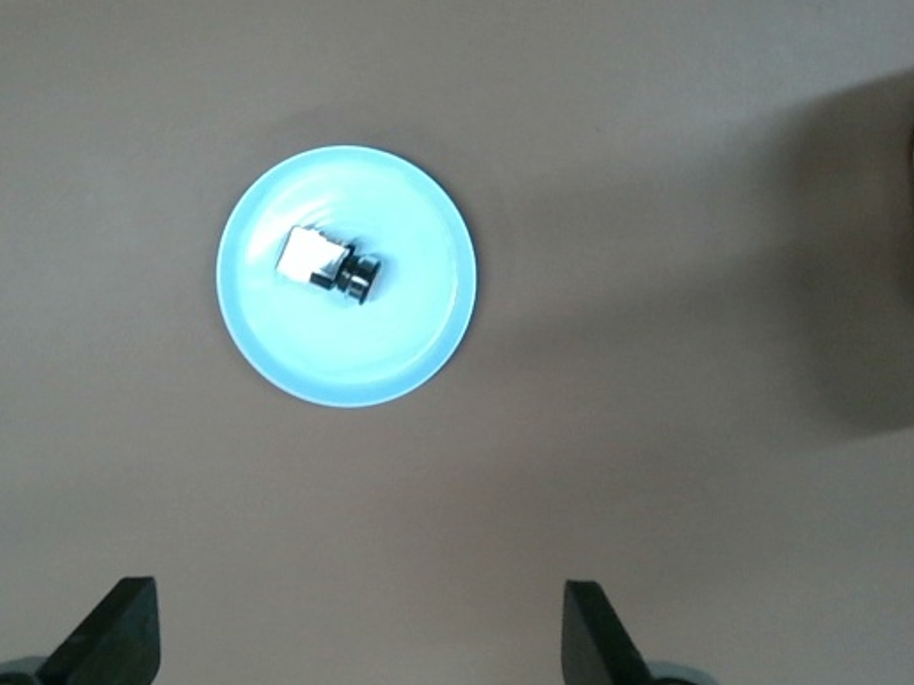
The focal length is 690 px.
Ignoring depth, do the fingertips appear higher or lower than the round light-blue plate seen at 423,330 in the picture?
lower
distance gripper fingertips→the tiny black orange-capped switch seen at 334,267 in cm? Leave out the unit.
35.2
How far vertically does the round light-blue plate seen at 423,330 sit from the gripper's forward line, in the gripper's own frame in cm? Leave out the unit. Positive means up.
5.2
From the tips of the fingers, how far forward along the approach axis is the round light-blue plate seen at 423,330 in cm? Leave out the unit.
35.1
